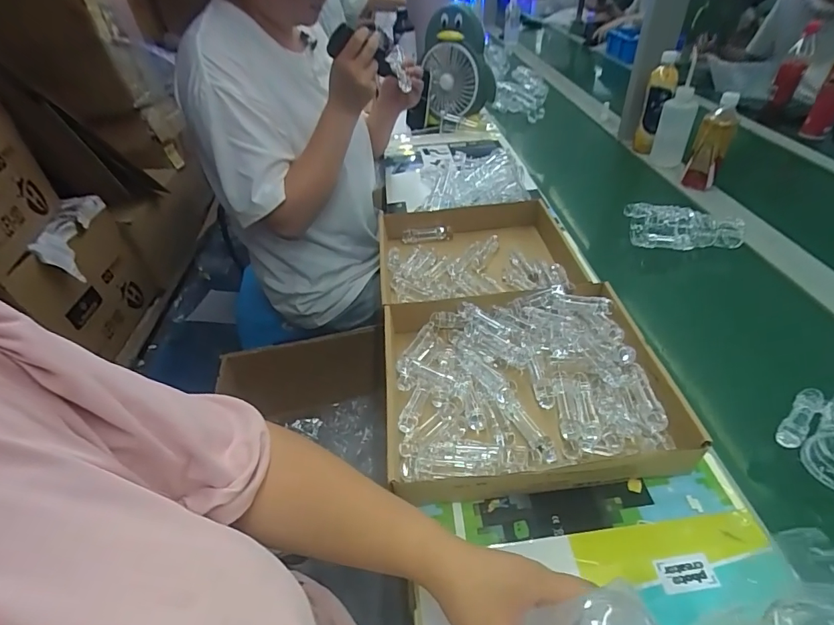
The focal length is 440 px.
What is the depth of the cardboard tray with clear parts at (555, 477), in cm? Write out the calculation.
Opposite edges: (386, 471), (708, 434)
True size ≈ 38.9 cm
Apparent size = sqrt((708 - 386)^2 + (471 - 434)^2) = 324 px
Distance = focal length * true size / apparent size = 440 * 38.9 / 324 = 52.8 cm
